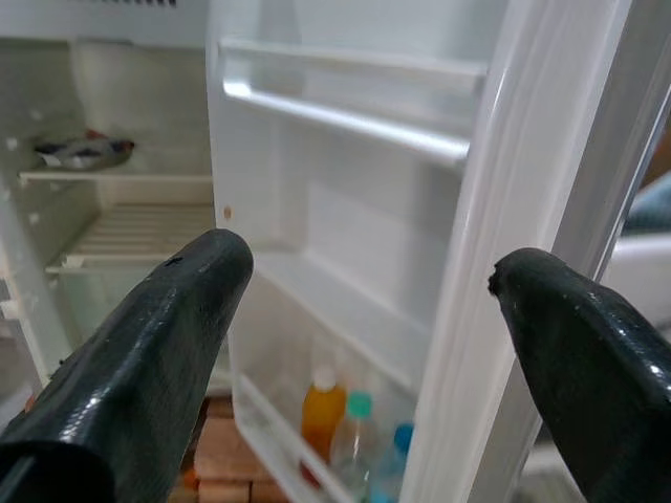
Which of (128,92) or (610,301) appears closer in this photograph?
(610,301)

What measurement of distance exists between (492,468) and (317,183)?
0.35 m

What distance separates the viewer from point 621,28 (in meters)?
0.22

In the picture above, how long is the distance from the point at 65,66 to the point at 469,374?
3.049 ft

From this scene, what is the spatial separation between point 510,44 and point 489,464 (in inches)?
13.68

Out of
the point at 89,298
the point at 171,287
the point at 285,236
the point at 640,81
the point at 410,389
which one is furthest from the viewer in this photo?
the point at 89,298

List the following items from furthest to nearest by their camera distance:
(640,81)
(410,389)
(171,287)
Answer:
(410,389) > (640,81) > (171,287)

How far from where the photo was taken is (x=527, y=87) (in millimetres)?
221

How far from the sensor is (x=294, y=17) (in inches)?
17.93

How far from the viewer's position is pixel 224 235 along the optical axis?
0.10m

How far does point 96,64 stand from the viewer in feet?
2.88

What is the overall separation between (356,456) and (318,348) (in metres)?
0.15

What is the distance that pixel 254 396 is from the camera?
0.65 m

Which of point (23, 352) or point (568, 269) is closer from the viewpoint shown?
point (568, 269)

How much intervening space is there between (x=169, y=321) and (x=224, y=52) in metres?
0.46

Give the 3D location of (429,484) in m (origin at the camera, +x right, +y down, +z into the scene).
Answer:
(0.086, 0.214, 0.377)

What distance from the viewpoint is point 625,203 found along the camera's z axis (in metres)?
0.28

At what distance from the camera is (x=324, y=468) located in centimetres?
52.8

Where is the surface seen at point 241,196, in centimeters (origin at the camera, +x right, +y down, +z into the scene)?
(-11.8, -6.3, 54.4)

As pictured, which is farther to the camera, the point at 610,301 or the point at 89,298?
the point at 89,298

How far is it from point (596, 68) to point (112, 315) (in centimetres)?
25.9

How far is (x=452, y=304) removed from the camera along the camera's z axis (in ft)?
0.91

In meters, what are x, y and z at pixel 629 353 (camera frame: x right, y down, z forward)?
(0.044, 0.016, 0.062)
